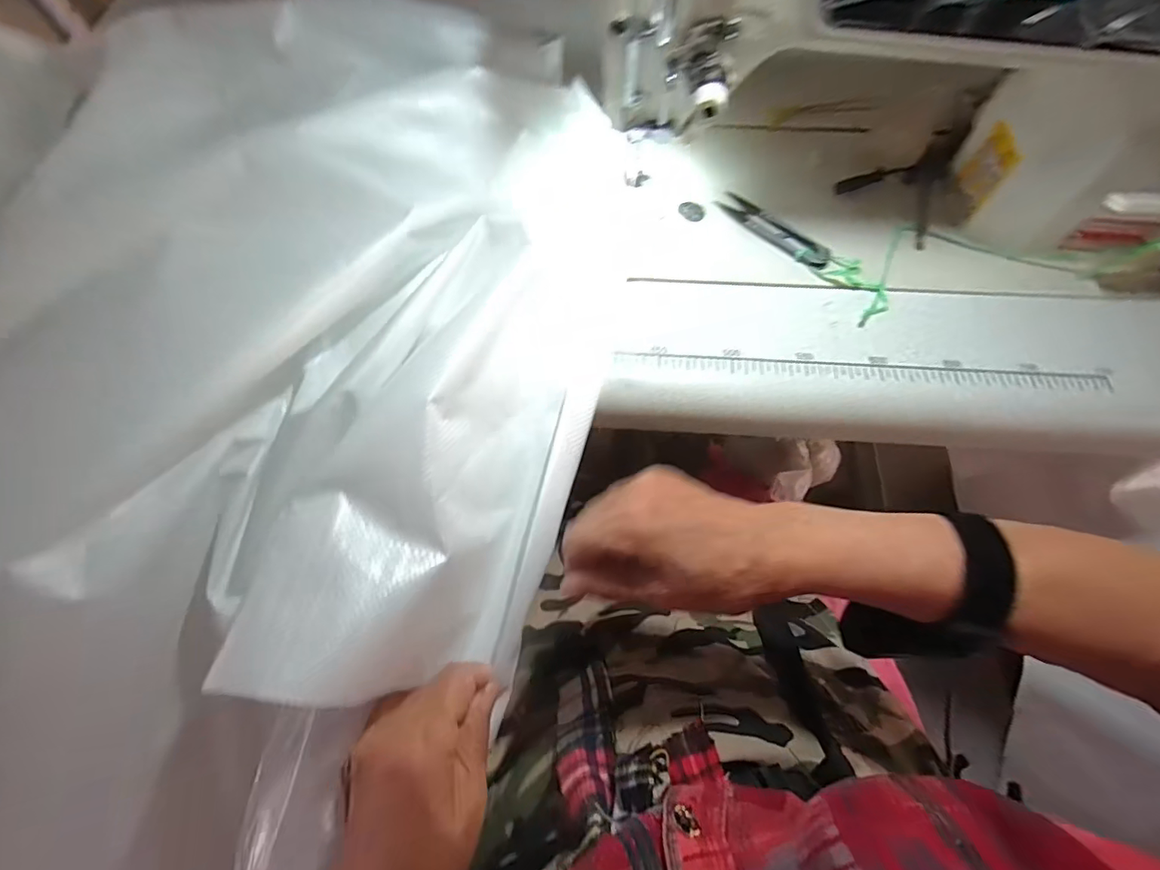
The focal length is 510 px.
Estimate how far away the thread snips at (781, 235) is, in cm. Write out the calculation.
Opposite edges: (717, 202), (825, 267)
Real span ≈ 9.9 cm
Span in the image = √((825 − 717)² + (267 − 202)²) = 126 px
Distance = focal length × real span / span in the image = 510 × 9.9 / 126 = 40.1 cm
